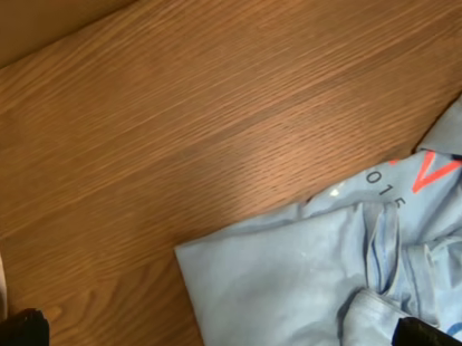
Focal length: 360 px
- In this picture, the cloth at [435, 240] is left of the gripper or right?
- Right.
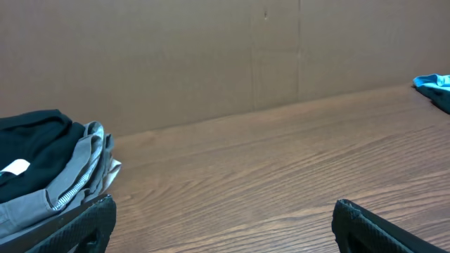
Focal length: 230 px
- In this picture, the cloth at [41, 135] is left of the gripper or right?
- Left.
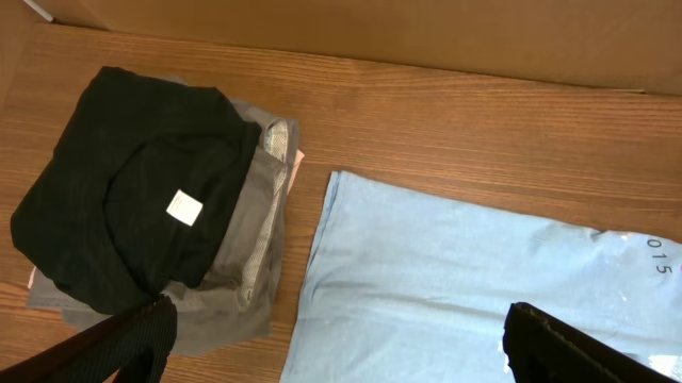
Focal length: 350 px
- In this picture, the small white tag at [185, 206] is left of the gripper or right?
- Left.
